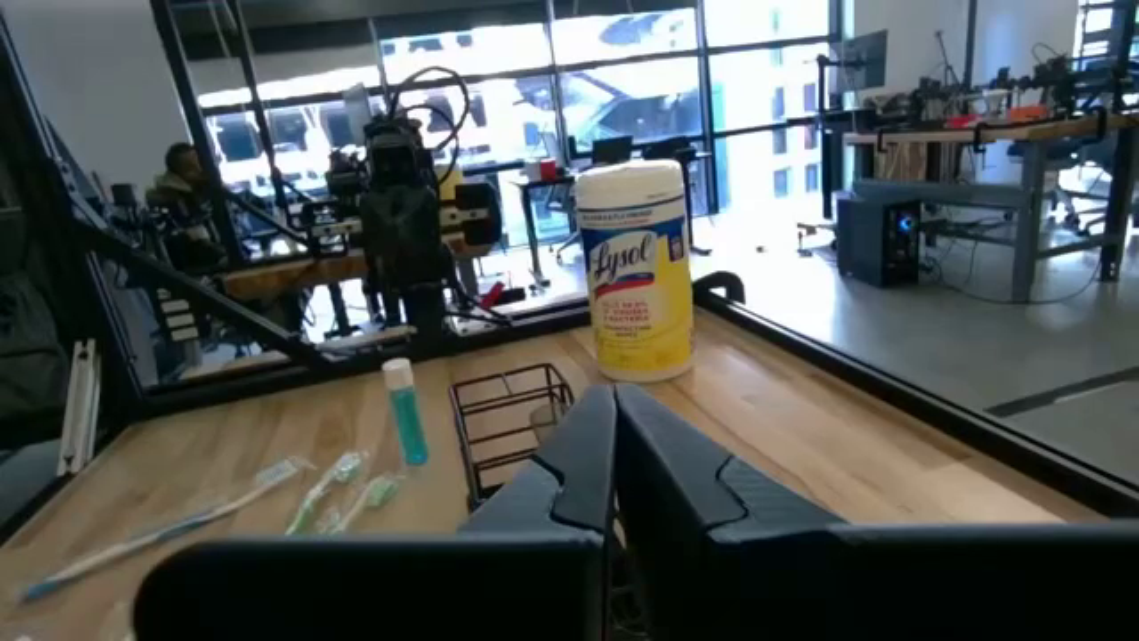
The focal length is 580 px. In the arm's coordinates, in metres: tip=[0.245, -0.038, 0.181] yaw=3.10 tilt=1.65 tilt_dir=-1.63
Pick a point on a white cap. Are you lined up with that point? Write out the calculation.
White cap: pixel (397, 374)
Where the gripper would land if it went straight down: below the picture
Gap right in the picture ≈ -0.167 m
Gap up in the picture ≈ 0.343 m
Picture right, in the arm's axes = (cos(yaw), sin(yaw)) = (cos(3.10), sin(3.10)) = (-0.999, 0.042)
Picture up, in the arm's axes = (-sin(yaw), cos(yaw)) = (-0.042, -0.999)
Move = gap right × picture right + gap up × picture up = -0.167 × (-0.999, 0.042) + 0.343 × (-0.042, -0.999) = (0.152, -0.350) m
Goal = tip + move = (0.245, -0.038) + (0.152, -0.350) = (0.397, -0.388) m
Distance to move = √(0.152² + (-0.350)²) = 0.382 m
Lined up (within 0.02 m)? 0.382 ≥ 0.02, so no
